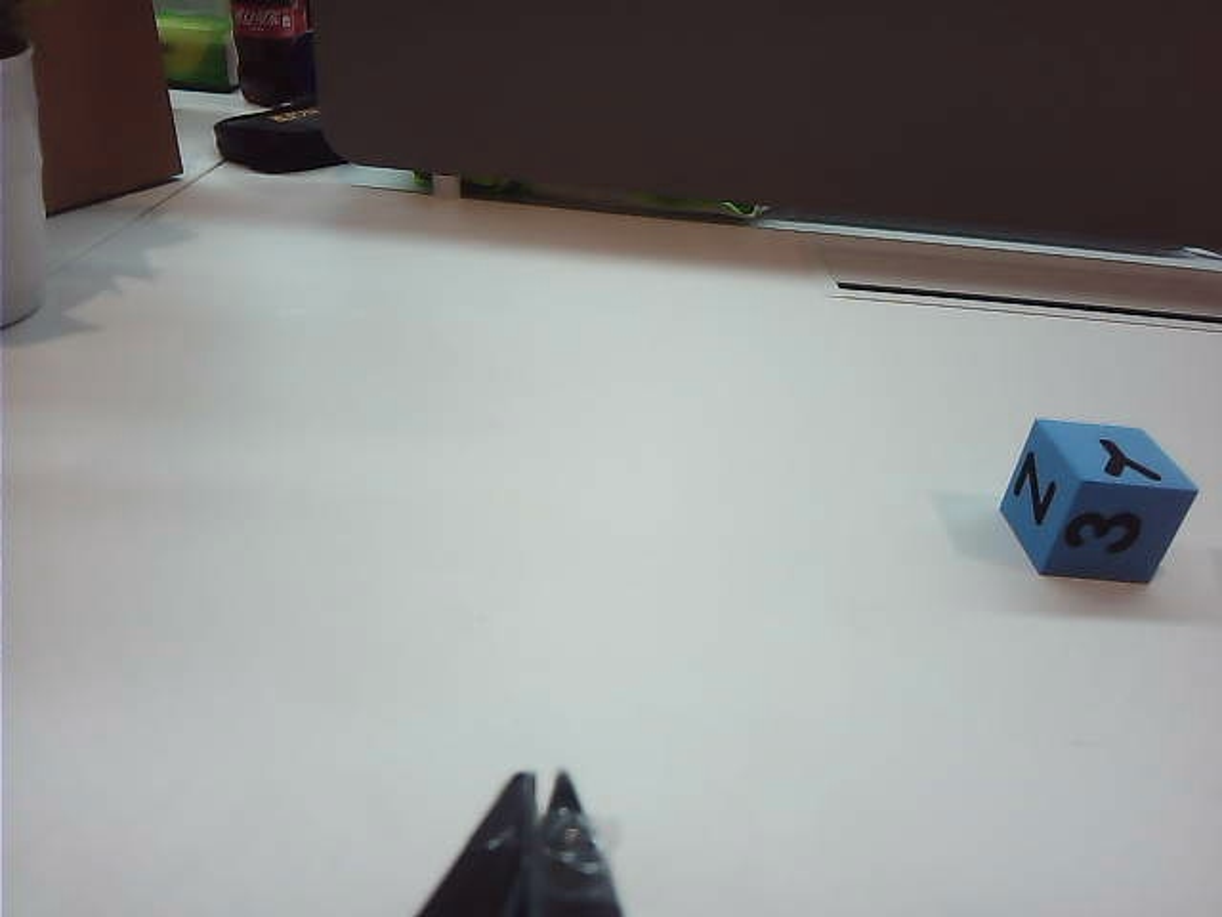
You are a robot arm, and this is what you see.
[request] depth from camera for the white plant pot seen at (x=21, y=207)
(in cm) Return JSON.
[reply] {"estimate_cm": 44.7}
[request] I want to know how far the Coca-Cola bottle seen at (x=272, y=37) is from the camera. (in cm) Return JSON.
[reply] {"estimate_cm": 90.5}
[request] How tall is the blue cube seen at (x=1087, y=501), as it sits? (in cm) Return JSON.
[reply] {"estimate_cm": 5.1}
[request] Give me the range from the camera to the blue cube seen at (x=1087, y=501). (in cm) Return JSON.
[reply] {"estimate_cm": 35.7}
